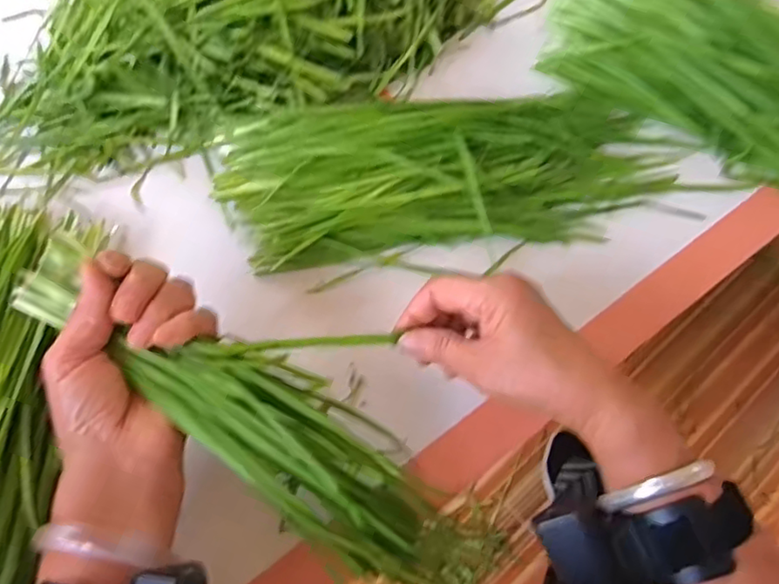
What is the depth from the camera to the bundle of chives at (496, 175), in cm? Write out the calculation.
Edges: (218, 202), (669, 154)
True size across the view ~ 33.9 cm
Apparent size = sqrt((669 - 218)**2 + (202 - 154)**2) = 454 px
Focal length ~ 620 px
Depth = focal length * true size / apparent size = 620 * 33.9 / 454 = 46.3 cm
